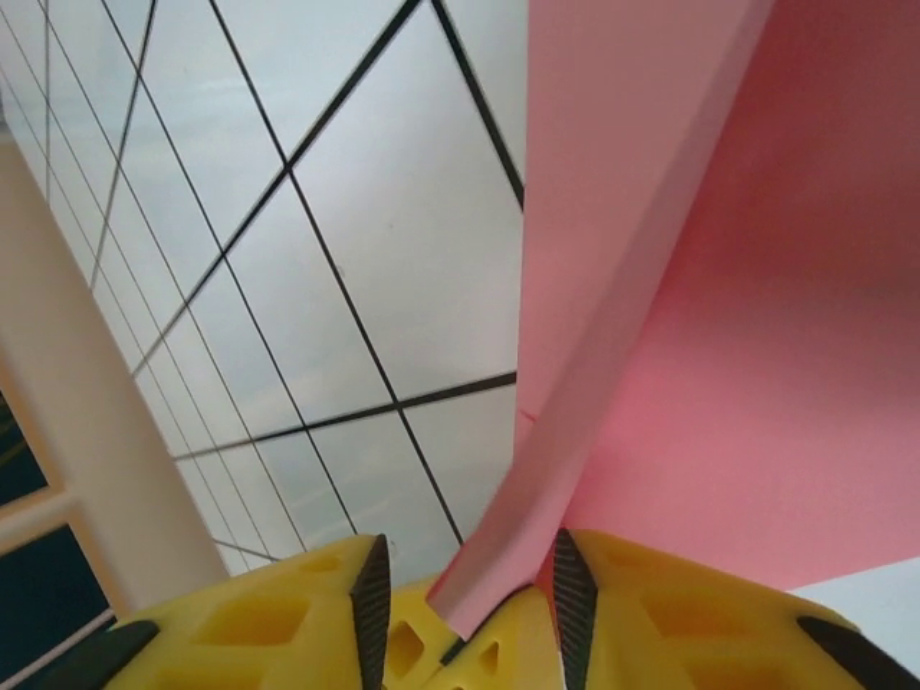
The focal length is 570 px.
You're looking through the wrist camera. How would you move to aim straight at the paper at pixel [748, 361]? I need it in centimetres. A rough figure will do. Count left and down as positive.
[-5, -2]
